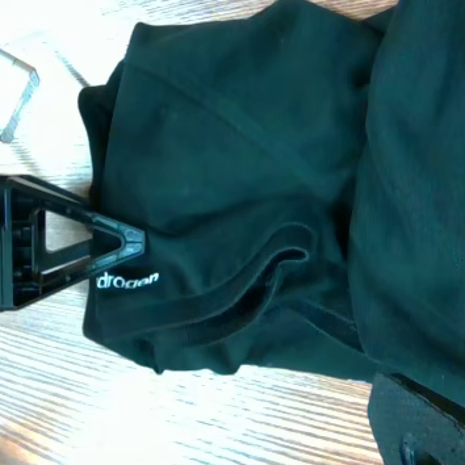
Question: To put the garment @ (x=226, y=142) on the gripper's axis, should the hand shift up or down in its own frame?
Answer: Up.

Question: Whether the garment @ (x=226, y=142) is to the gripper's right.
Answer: Yes.

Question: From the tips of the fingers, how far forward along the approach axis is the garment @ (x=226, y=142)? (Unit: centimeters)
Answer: 15.3 cm.

